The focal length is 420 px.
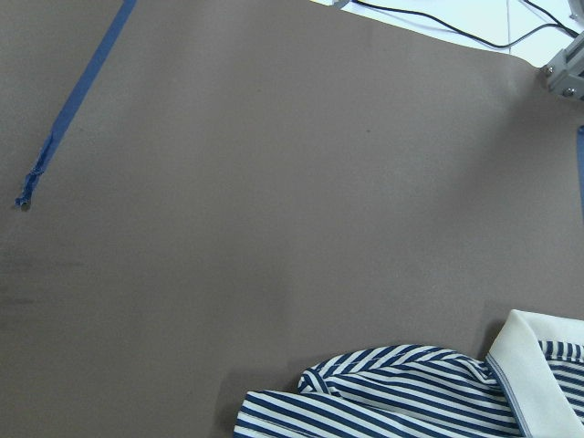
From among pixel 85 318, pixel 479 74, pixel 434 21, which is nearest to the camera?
pixel 85 318

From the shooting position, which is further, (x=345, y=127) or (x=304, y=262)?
(x=345, y=127)

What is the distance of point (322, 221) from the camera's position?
0.293 metres

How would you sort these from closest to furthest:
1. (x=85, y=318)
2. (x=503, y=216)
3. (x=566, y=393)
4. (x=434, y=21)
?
(x=85, y=318) → (x=566, y=393) → (x=503, y=216) → (x=434, y=21)

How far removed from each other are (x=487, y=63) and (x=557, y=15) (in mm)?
346

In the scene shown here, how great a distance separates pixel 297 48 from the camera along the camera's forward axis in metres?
0.356

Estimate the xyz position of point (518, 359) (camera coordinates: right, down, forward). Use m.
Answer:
(0.141, 0.086, 0.264)

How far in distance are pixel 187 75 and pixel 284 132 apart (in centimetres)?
8.7

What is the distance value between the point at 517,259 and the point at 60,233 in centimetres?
31.0

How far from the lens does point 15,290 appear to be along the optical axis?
0.242 m

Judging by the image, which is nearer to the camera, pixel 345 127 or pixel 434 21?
pixel 345 127

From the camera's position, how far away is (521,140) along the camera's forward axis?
35.6 centimetres

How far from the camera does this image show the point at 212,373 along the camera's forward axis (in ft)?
0.791

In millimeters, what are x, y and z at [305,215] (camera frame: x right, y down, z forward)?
(9, -4, 293)

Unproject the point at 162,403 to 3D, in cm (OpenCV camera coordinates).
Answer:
(-7.0, 9.9, 23.0)

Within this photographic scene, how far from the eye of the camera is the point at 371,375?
252 millimetres

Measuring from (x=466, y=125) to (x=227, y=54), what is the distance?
0.205 m

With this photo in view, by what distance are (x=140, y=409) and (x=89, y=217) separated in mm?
120

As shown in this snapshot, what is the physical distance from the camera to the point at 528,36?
583mm

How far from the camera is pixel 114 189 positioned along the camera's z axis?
0.909 feet

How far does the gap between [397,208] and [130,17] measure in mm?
259

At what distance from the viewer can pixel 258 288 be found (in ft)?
0.872
